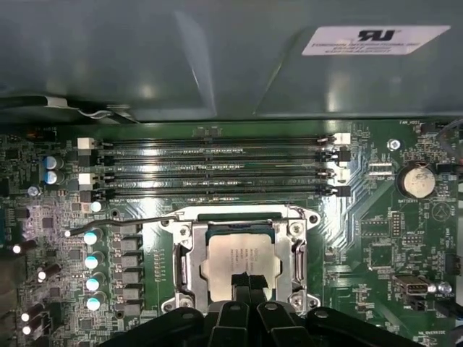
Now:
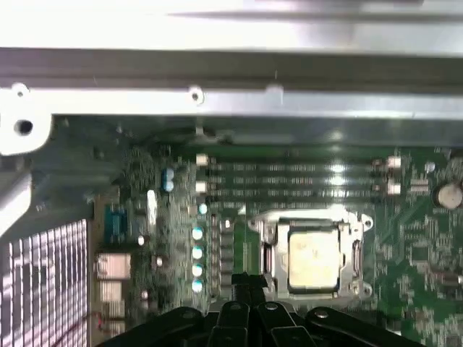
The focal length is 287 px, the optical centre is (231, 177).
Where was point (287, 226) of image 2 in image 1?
[205, 226]
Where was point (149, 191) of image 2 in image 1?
[31, 185]
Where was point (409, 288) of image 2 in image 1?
[368, 298]
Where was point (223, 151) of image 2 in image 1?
[121, 132]
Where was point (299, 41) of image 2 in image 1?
out of view
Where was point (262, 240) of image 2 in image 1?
[176, 244]
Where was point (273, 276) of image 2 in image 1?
[190, 289]
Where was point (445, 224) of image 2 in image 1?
[414, 217]
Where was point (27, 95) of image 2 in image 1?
out of view
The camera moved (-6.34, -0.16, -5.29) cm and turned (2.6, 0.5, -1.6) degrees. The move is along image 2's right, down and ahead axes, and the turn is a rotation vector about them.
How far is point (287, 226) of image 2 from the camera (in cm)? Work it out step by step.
In image 1: (205, 226)
Lens distortion: small
With the camera's turn undone = (205, 226) rotated by (-2.6, -0.5, 1.6) degrees = (201, 239)
Parallax in x = 201 - 287 = -86 px
Pixels from centre = 201 - 231 = -30 px
Depth = (focal length * move right - pixels from centre * move ahead) / parallax = (287 * (-6.34) - (-30) * (-5.29)) / (-86) = (-1819.58 - 158.7) / (-86) = -1978.28 / (-86) = 23.0 cm
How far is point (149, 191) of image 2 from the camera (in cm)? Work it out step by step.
In image 1: (31, 185)
Lens distortion: small
With the camera's turn undone = (31, 185) rotated by (-2.6, -0.5, 1.6) degrees = (27, 192)
Parallax in x = 27 - 149 = -122 px
Pixels from centre = 27 - 231 = -204 px
Depth = (focal length * move right - pixels from centre * move ahead) / parallax = (287 * (-6.34) - (-204) * (-5.29)) / (-122) = (-1819.58 - 1079.16) / (-122) = -2898.74 / (-122) = 23.8 cm
